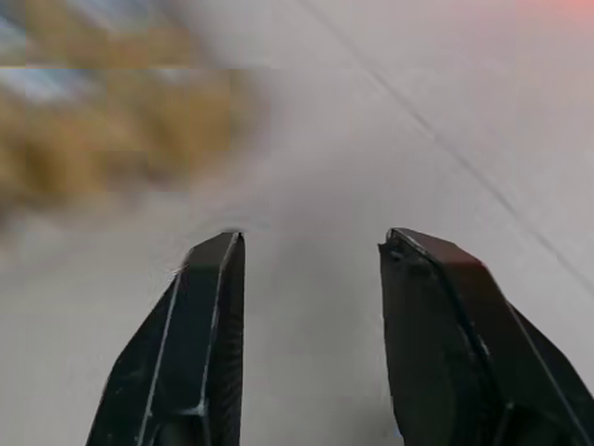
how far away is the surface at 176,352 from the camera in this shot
2.4 inches
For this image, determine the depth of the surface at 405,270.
3.2 inches
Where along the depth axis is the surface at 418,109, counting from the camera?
10.0 inches
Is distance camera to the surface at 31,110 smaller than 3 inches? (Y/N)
N
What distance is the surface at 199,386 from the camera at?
2.3 inches
